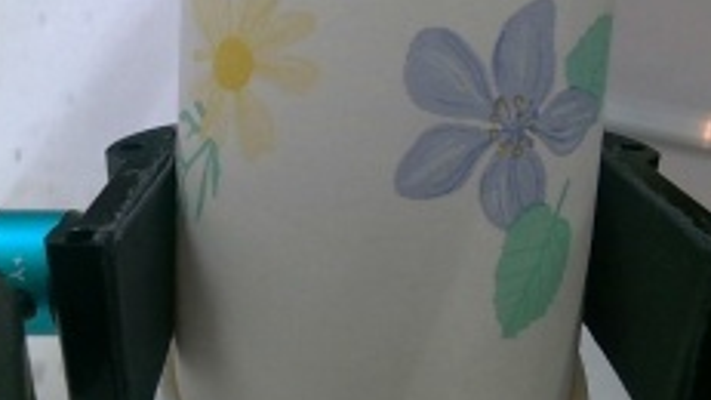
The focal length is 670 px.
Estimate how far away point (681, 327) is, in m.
0.075
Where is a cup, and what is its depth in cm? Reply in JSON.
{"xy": [386, 106], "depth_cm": 7.1}
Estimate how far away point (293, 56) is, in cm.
7.3
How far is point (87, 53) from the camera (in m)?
0.274
